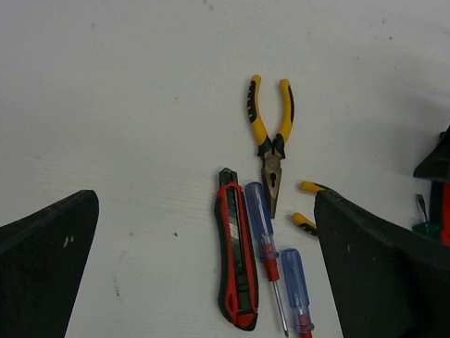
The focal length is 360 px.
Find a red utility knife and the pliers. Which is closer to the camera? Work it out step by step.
Red utility knife: pixel (238, 291), depth ≈ 34.5 cm
Pliers: pixel (270, 150), depth ≈ 39.9 cm
Comparison: 34.5 < 39.9
Closer: red utility knife
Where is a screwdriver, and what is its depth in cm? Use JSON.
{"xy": [256, 201], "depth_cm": 37.7}
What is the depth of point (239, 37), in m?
0.439
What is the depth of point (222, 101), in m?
0.411
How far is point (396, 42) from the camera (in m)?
0.503
